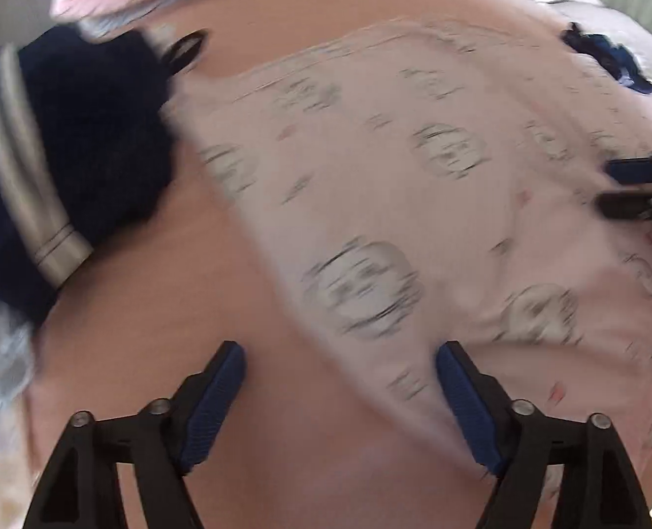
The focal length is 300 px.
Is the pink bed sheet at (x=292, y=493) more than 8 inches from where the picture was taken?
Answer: no
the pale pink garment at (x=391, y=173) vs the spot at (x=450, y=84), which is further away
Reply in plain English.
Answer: The spot at (x=450, y=84) is further.
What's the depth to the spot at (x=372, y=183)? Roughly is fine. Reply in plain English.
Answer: Roughly 6 inches.
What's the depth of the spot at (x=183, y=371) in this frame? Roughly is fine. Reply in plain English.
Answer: I'd estimate 4 inches.
